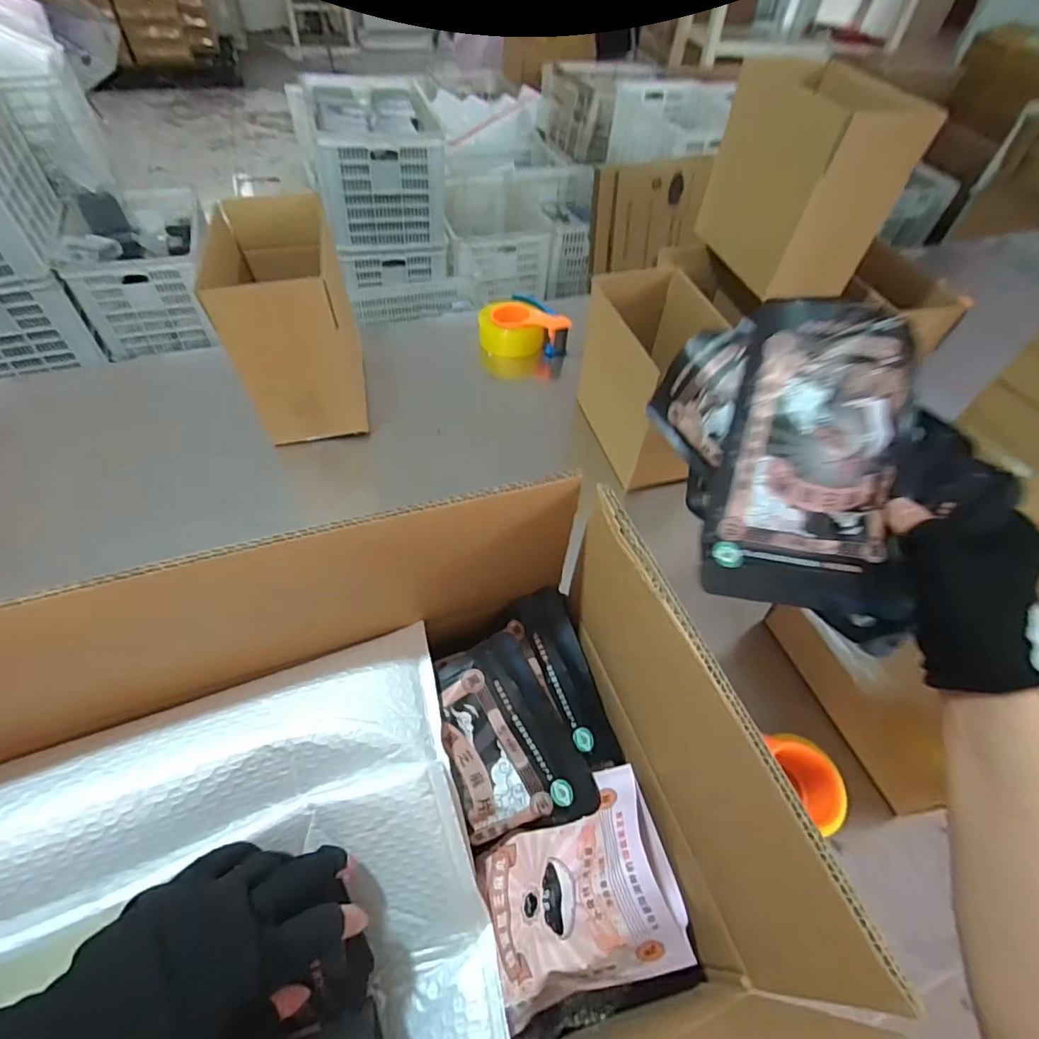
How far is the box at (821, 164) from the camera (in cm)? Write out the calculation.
Opposite edges: (858, 69), (755, 296)
True span ≈ 33.4 cm
Span in pixels = √((858 − 755)² + (296 − 69)²) = 249 px
Focal length ≈ 530 px
Depth = focal length × true span ÷ span in pixels = 530 × 33.4 ÷ 249 = 71.1 cm
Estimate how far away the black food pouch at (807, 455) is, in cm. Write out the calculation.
Opposite edges: (832, 299), (793, 606)
True span ≈ 19.9 cm
Span in pixels = √((832 − 793)² + (606 − 299)²) = 309 px
Depth = focal length × true span ÷ span in pixels = 530 × 19.9 ÷ 309 = 34.1 cm
